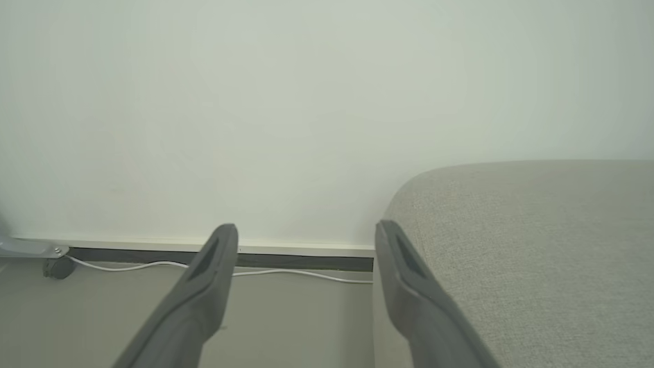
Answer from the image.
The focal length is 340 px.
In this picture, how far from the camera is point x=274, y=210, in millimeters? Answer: The depth is 725 millimeters.
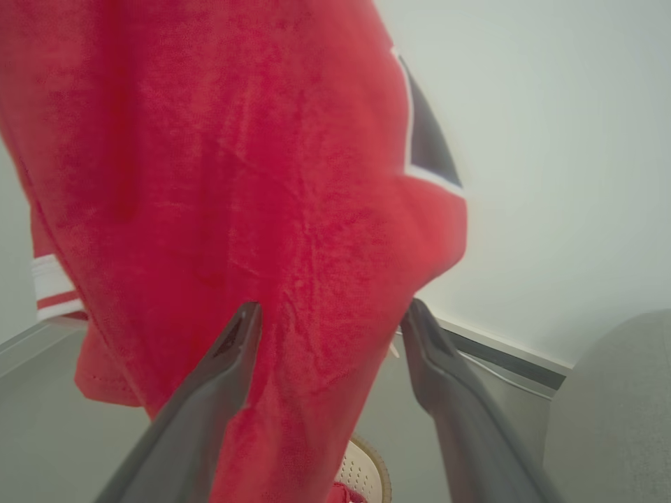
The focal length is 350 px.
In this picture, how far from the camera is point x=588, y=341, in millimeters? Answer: The depth is 620 millimeters.
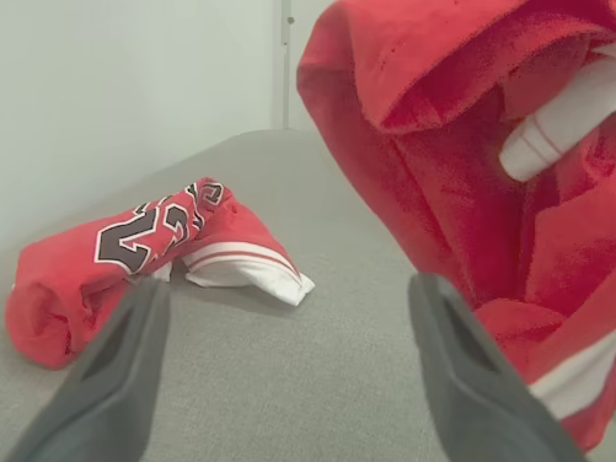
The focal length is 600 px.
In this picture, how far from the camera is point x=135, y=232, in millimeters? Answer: The depth is 460 millimeters.
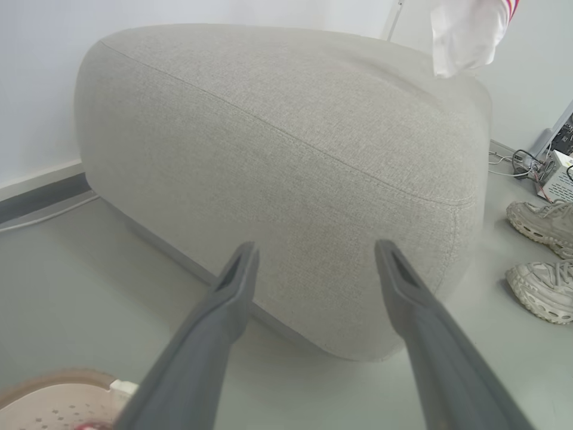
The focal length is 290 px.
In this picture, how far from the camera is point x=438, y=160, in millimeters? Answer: The depth is 274 millimeters.
